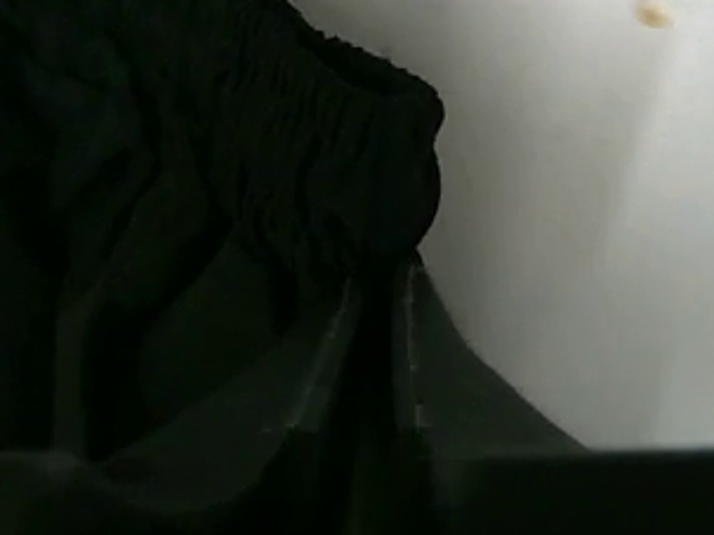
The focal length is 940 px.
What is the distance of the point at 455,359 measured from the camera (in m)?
0.104

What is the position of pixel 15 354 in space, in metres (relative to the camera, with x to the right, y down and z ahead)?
(-0.092, 0.023, 0.262)

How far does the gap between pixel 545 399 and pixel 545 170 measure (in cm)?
6.4

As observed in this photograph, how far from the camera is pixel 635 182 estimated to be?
22.1 cm

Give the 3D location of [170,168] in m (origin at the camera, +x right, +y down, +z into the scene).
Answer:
(-0.046, -0.025, 0.232)

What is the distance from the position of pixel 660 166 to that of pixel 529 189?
0.033 meters

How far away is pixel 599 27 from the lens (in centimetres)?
21.0

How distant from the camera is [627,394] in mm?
243

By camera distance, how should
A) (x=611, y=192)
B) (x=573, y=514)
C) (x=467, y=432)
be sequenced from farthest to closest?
(x=611, y=192)
(x=467, y=432)
(x=573, y=514)

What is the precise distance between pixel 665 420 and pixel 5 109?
0.621 feet

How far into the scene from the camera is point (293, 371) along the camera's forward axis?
0.333 ft

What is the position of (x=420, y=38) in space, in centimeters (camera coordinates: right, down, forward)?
(1.6, -5.7, 23.0)

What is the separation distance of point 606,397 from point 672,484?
0.221m

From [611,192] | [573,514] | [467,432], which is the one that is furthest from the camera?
[611,192]

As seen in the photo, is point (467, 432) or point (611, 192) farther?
point (611, 192)

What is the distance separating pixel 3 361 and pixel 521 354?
141mm

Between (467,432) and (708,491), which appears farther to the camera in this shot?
(467,432)

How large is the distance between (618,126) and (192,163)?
0.338 ft

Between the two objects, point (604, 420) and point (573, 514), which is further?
point (604, 420)

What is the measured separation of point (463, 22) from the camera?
8.80 inches

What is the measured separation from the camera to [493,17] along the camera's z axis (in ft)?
0.721

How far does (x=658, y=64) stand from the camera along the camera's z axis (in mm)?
208

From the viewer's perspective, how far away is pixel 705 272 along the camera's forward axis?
0.222 metres
